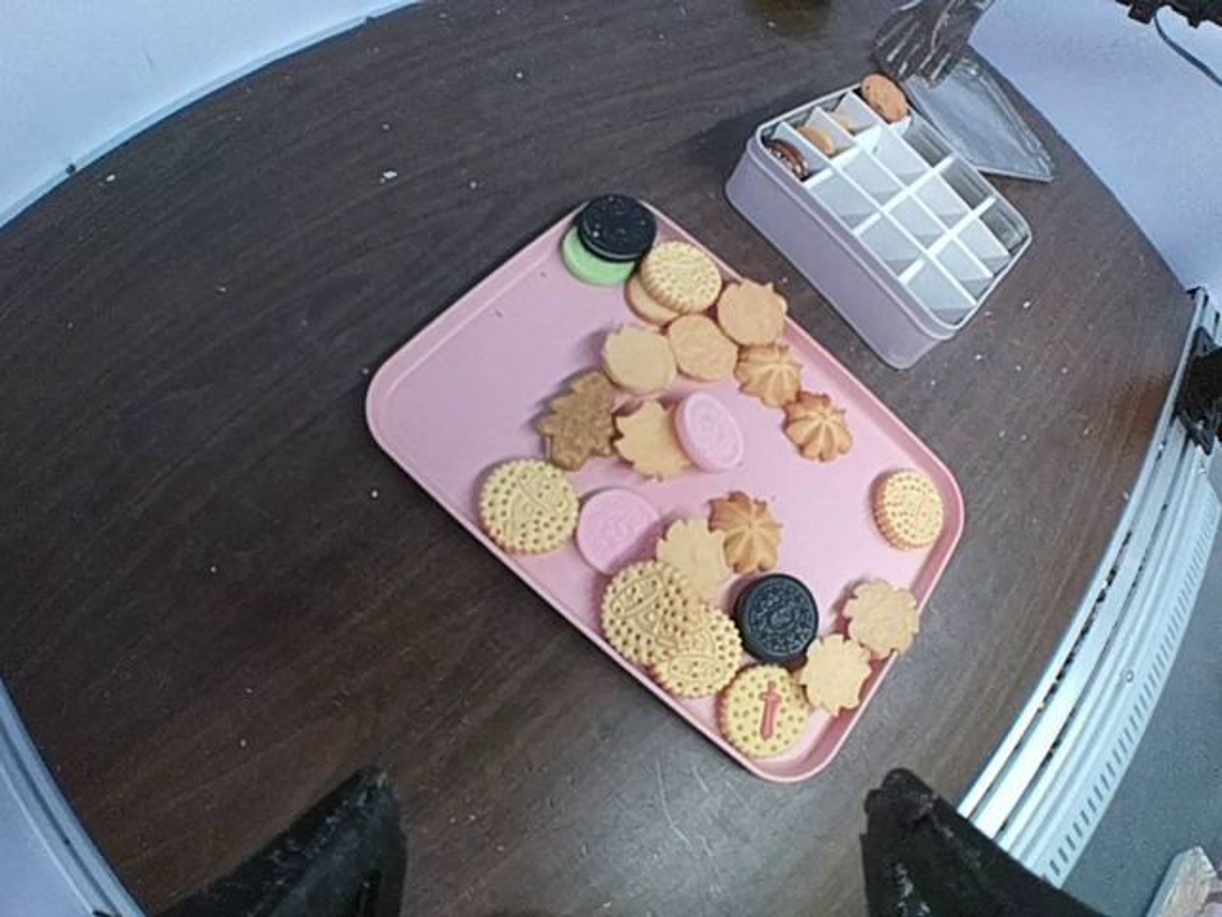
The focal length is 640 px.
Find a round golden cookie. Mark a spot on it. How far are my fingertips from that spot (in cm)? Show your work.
Where the fingertips would meet: pixel (634, 812), depth ~ 9.3 cm
Round golden cookie: pixel (527, 501), depth ~ 30.5 cm
Forward = object depth - fingertip depth = 30.5 - 9.3 = 21.2 cm
Right of the fingertips ~ -4.9 cm
Down from the fingertips ~ -4.2 cm
Straight-line distance = sqrt(forward**2 + right**2 + down**2) = sqrt(21.2**2 + (-4.9)**2 + (-4.2)**2) = 22.2 cm
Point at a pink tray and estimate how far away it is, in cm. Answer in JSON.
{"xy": [455, 405], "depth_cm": 32.3}
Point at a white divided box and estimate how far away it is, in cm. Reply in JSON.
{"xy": [898, 230], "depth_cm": 37.0}
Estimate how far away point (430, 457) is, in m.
0.31
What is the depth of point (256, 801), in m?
0.24
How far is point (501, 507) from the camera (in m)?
0.30
